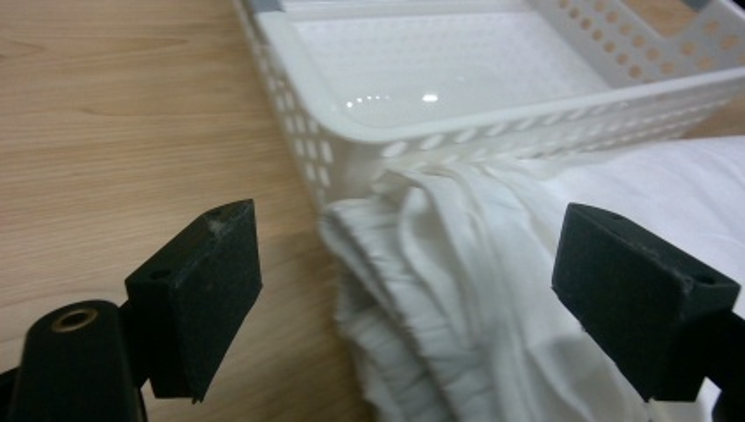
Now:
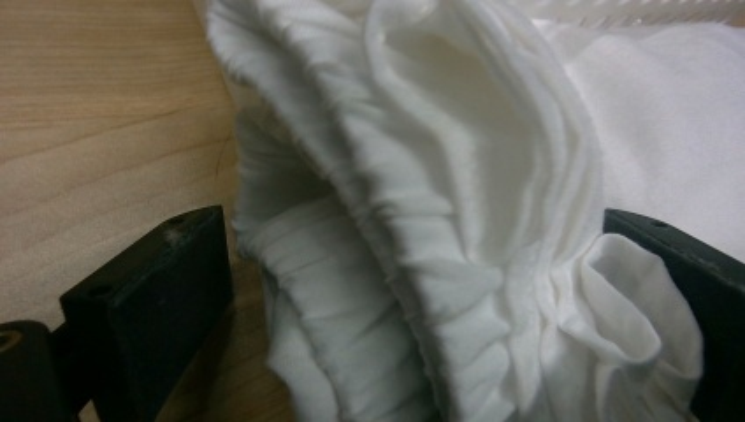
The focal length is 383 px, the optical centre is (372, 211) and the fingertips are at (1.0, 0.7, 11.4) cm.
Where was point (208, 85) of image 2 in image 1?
[288, 204]
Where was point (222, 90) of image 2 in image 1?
[302, 207]
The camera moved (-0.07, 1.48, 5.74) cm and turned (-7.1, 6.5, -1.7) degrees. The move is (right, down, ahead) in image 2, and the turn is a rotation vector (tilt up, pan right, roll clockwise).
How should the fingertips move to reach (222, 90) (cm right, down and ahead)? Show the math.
Same point in image 1: (302, 207)
Lens distortion: small
With the camera's turn undone = (302, 207) rotated by (7.1, -6.5, 1.7) degrees = (256, 156)
Shift in y = 156 - 90 = 66 px
Pixels from centre = 156 - 211 = -55 px
Depth = (focal length × move down - pixels from centre × move ahead) / shift = (383 × 1.48 - (-55) × 5.74) / 66 = (566.84 - (-315.7)) / 66 = 882.54 / 66 = 13.4 cm
Right of the camera = (x - centre x) × depth / focal length = (222 - 372) × 13.4 / 383 = -5.2 cm
Down from the camera = (y - centre y) × depth / focal length = (90 - 211) × 13.4 / 383 = -4.2 cm
From the fingertips = (right, down, depth) - fingertips = (-5.2, -4.2, 13.4) - (1.0, 0.7, 11.4) = (-6.2, -4.9, 2.0) cm
Would closing now pinch that exact spot? no
